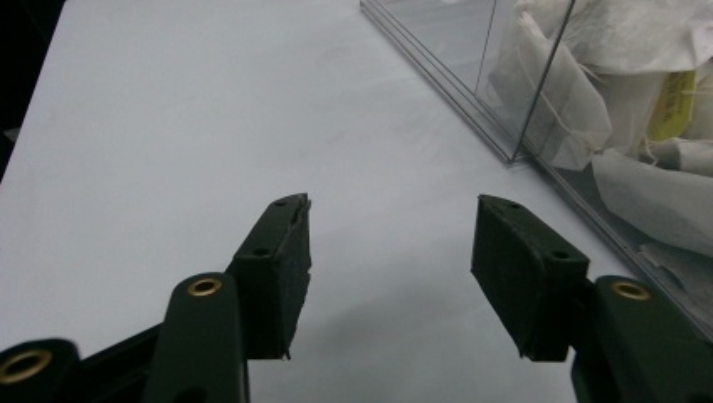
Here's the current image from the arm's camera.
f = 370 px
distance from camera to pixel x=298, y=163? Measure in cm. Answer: About 17.0 cm.
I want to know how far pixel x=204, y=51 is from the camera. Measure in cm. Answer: 24.3 cm or so.
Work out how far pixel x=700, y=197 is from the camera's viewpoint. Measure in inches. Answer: The depth is 3.9 in.
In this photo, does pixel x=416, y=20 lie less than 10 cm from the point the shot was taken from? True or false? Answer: false
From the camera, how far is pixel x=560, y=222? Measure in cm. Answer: It's roughly 14.3 cm from the lens.
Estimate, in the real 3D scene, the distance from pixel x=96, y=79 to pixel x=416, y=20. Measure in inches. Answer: Straight line: 8.4 in.
